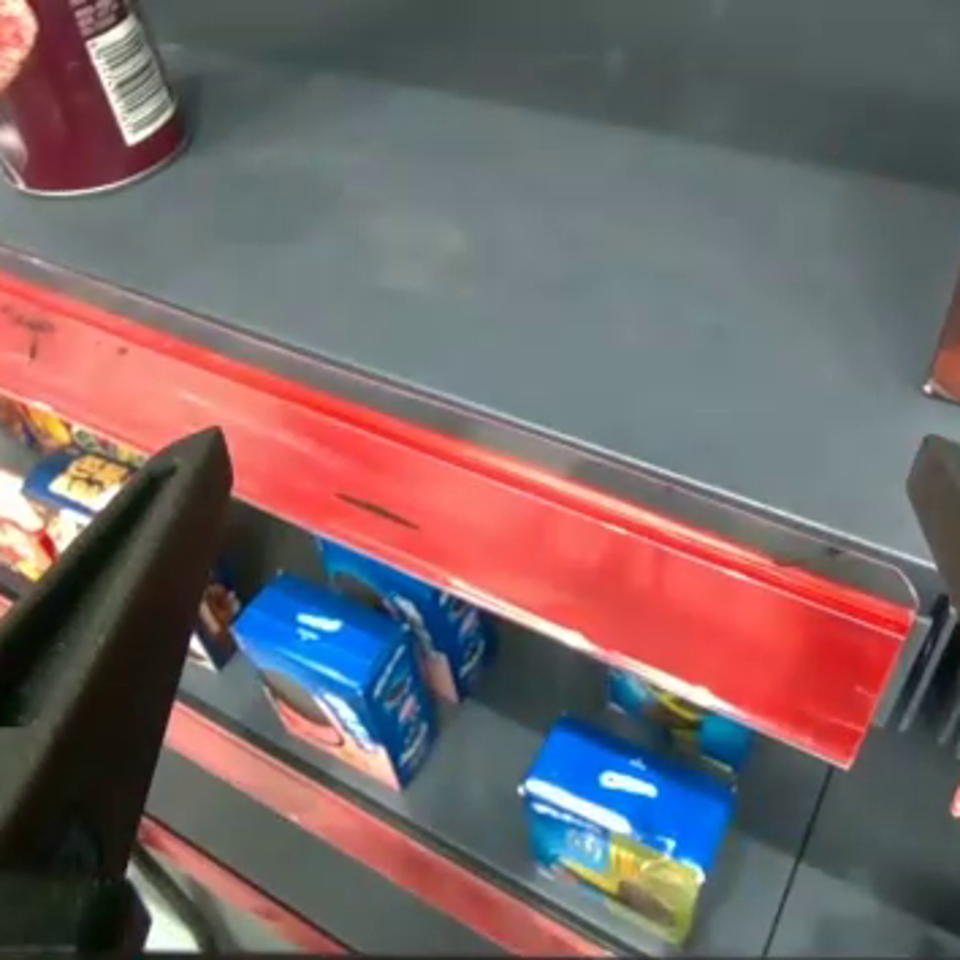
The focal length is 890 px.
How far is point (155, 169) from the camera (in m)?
0.309
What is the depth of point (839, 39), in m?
0.323
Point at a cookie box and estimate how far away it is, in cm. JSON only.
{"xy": [630, 812], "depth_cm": 43.3}
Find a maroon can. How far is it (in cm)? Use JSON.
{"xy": [58, 63], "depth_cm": 27.2}
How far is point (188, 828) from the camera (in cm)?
67.7
